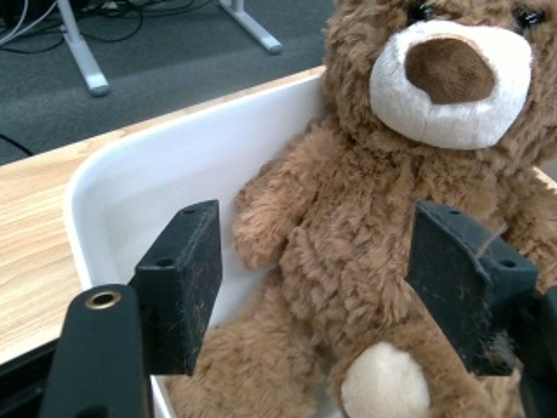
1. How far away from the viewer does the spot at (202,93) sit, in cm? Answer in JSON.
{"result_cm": 140.6}
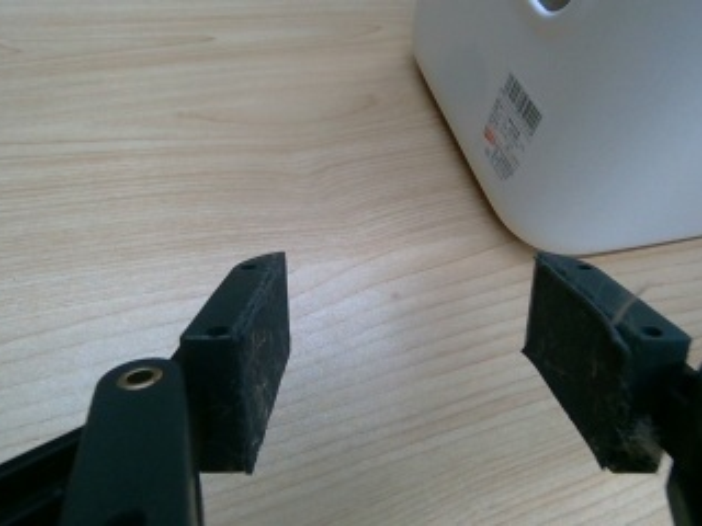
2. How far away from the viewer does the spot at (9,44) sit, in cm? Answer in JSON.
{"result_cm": 23.3}
